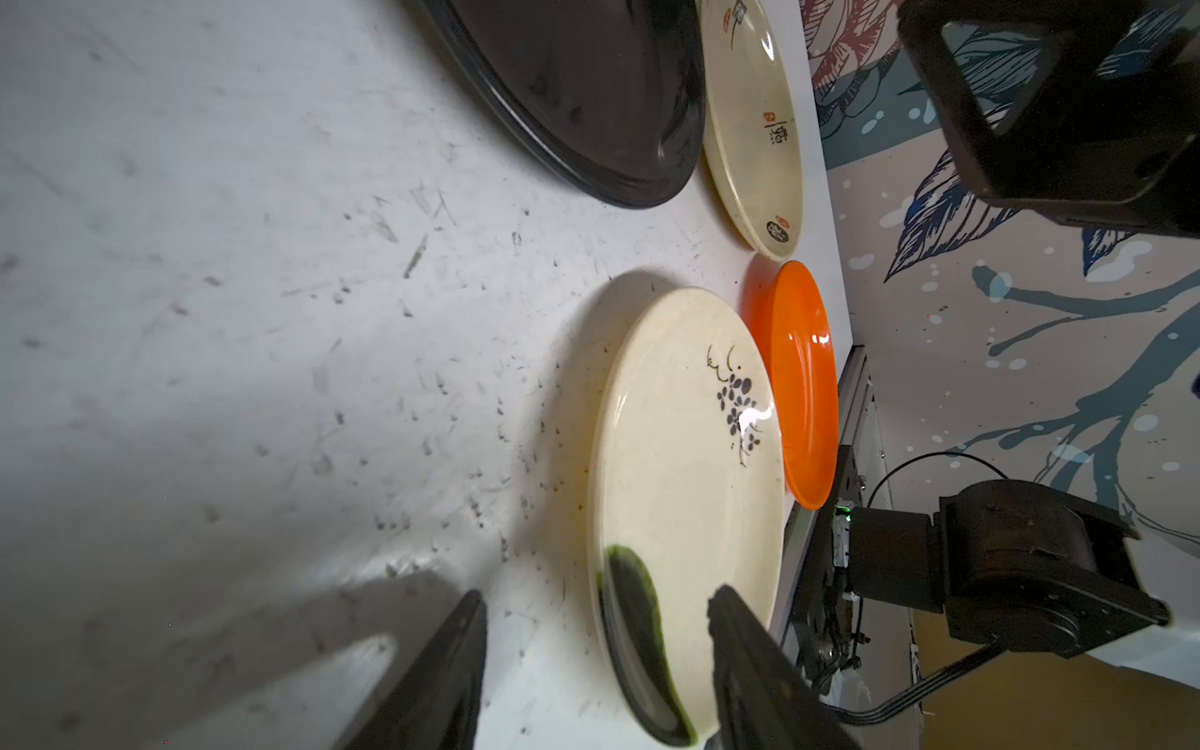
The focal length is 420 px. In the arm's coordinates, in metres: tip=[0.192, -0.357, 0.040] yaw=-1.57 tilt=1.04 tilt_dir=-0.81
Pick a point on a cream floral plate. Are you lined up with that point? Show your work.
Cream floral plate: at (689, 519)
Where the gripper would land if lowered vertically: (517, 580)
Gap right in the picture ≈ 0.088 m
Gap up in the picture ≈ 0.004 m
Picture right, in the arm's axes = (cos(yaw), sin(yaw)) = (cos(-1.57), sin(-1.57)) = (0.001, -1.000)
Picture up, in the arm's axes = (-sin(yaw), cos(yaw)) = (1.000, 0.001)
Move = gap right × picture right + gap up × picture up = 0.088 × (0.001, -1.000) + 0.004 × (1.000, 0.001) = (0.004, -0.088) m
Goal = tip + move = (0.192, -0.357) + (0.004, -0.088) = (0.196, -0.445) m
Distance to move = √(0.004² + (-0.088)²) = 0.088 m
Lined up (within 0.02 m)? 0.088 ≥ 0.02, so no
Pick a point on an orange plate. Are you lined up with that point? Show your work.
Orange plate: at (789, 326)
Where the gripper would land if lowered vertically: (517, 580)
Gap right in the picture ≈ 0.220 m
Gap up in the picture ≈ 0.106 m
Picture right, in the arm's axes = (cos(yaw), sin(yaw)) = (cos(-1.57), sin(-1.57)) = (0.001, -1.000)
Picture up, in the arm's axes = (-sin(yaw), cos(yaw)) = (1.000, 0.001)
Move = gap right × picture right + gap up × picture up = 0.220 × (0.001, -1.000) + 0.106 × (1.000, 0.001) = (0.106, -0.220) m
Goal = tip + move = (0.192, -0.357) + (0.106, -0.220) = (0.298, -0.577) m
Distance to move = √(0.106² + (-0.220)²) = 0.244 m
Lined up (within 0.02 m)? 0.244 ≥ 0.02, so no
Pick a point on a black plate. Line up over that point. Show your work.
Black plate: at (585, 71)
Where the gripper would land if lowered vertically: (517, 580)
Gap right in the picture ≈ 0.015 m
Gap up in the picture ≈ 0.149 m
Picture right, in the arm's axes = (cos(yaw), sin(yaw)) = (cos(-1.57), sin(-1.57)) = (0.001, -1.000)
Picture up, in the arm's axes = (-sin(yaw), cos(yaw)) = (1.000, 0.001)
Move = gap right × picture right + gap up × picture up = 0.015 × (0.001, -1.000) + 0.149 × (1.000, 0.001) = (0.149, -0.015) m
Goal = tip + move = (0.192, -0.357) + (0.149, -0.015) = (0.341, -0.372) m
Distance to move = √(0.149² + (-0.015)²) = 0.150 m
Already lined up (within 0.02 m)? 0.150 ≥ 0.02, so no
